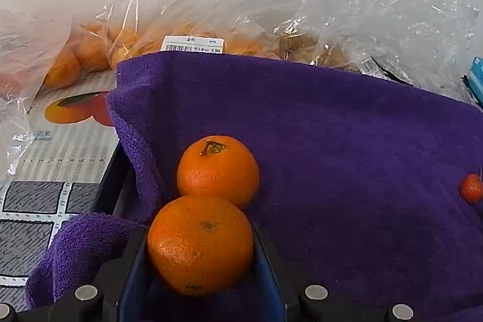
whats closer to the camera the purple towel or the large orange at (200, 238)
Reply in plain English. I'd say the large orange.
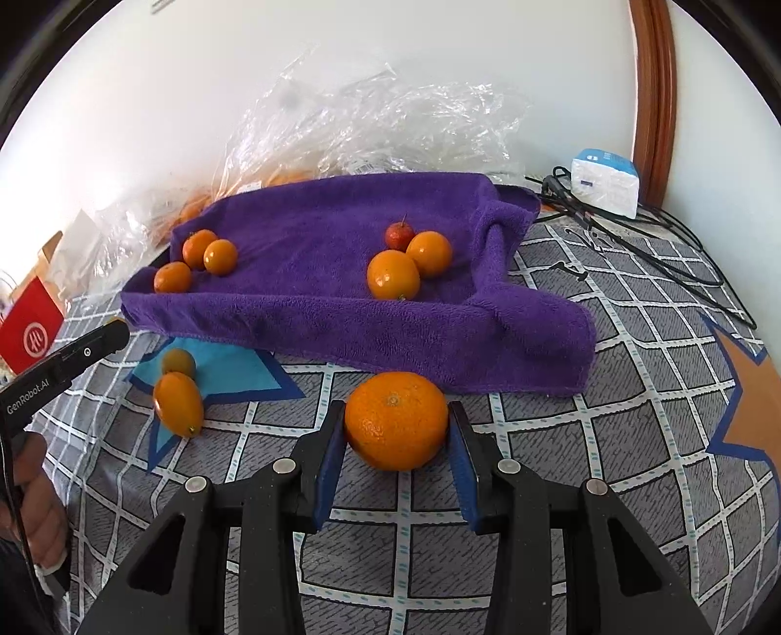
whats closer to the camera the small red fruit at (400, 234) or the large round orange at (397, 413)
Reply in plain English. I'd say the large round orange.
